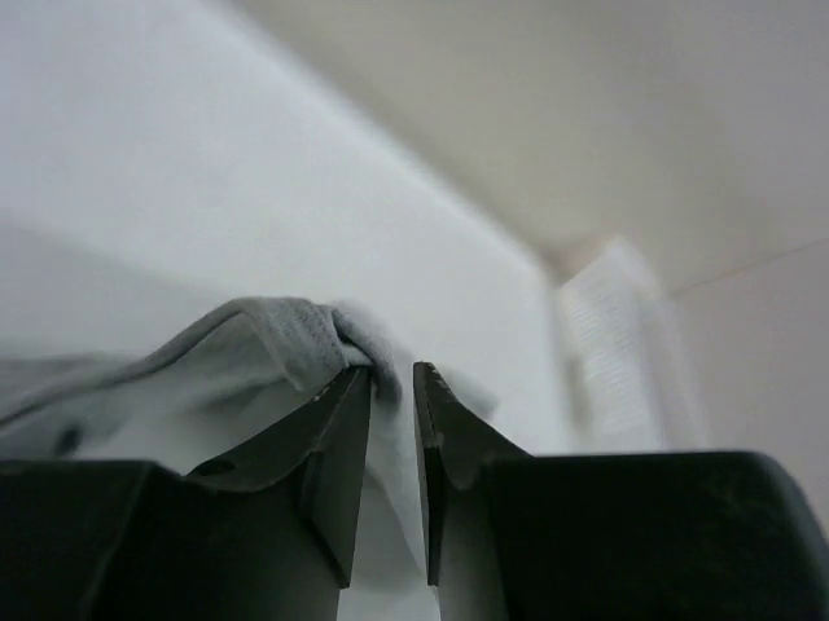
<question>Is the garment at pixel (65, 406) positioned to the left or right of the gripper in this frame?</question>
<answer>left</answer>
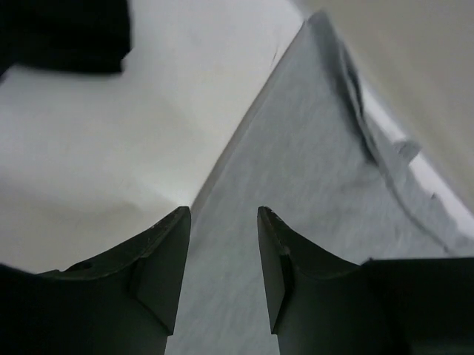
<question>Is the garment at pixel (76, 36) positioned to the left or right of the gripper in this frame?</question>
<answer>left</answer>
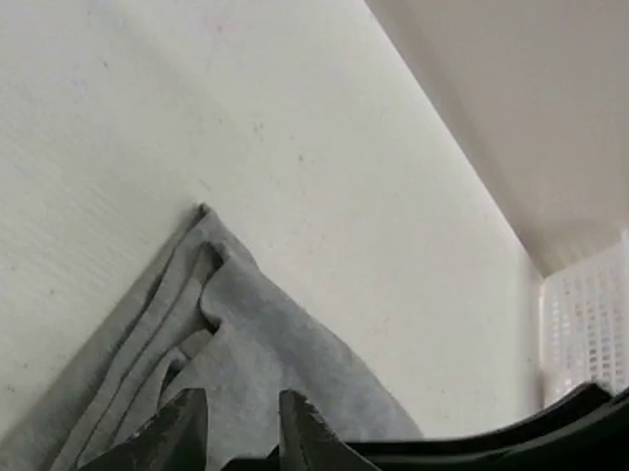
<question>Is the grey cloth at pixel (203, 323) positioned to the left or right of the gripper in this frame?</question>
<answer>left</answer>
